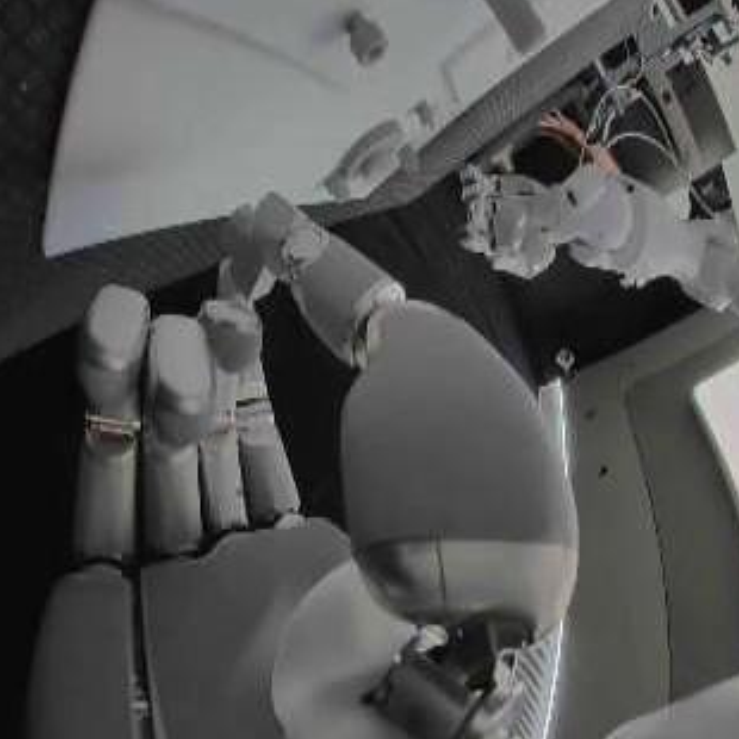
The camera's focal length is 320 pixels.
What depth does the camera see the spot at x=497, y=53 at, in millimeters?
Somewhere near 212 mm.
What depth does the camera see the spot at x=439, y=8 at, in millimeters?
Somewhere near 112 mm.
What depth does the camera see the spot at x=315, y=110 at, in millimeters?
Somewhere near 157 mm.
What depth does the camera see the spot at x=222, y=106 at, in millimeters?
Somewhere near 105 mm.
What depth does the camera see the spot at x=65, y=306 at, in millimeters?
Somewhere near 138 mm.
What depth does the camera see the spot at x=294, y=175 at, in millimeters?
Somewhere near 220 mm.
